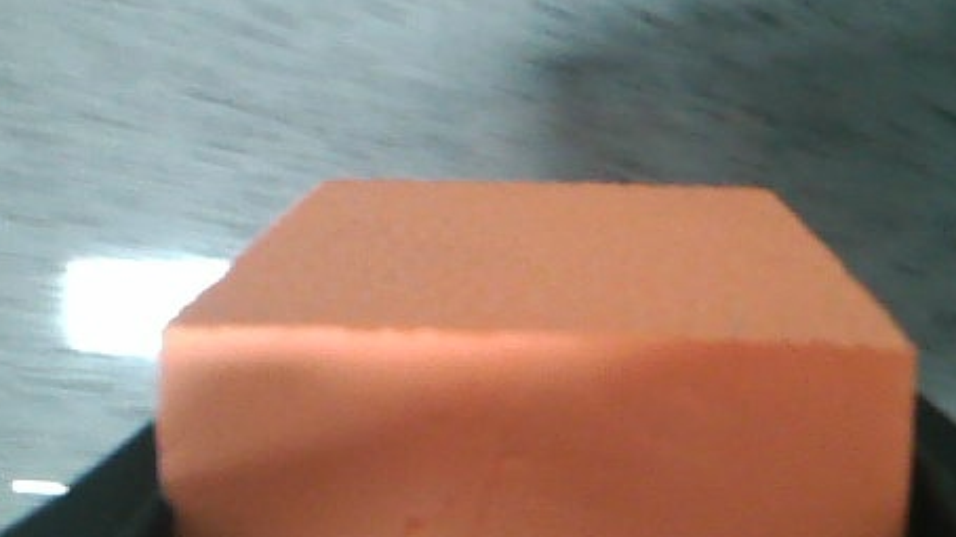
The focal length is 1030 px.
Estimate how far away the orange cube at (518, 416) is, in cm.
7.6
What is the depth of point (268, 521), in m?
0.078
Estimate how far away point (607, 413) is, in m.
0.076
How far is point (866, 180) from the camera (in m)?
0.170
